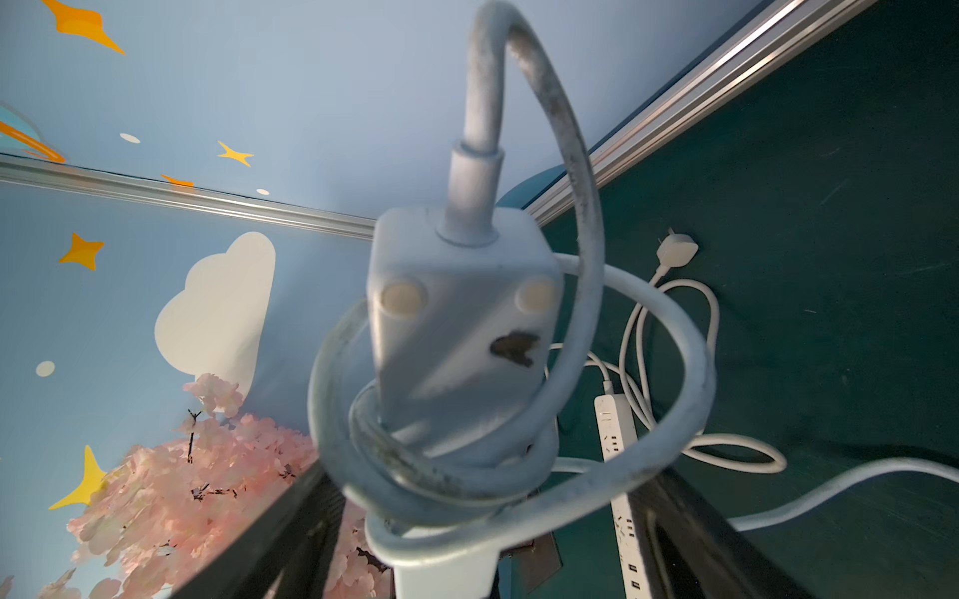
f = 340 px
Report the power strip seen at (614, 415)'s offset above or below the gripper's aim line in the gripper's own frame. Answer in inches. Down by 9.4 inches.
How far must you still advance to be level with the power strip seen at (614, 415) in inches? 9.8 inches.
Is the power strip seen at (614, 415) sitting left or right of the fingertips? Right.
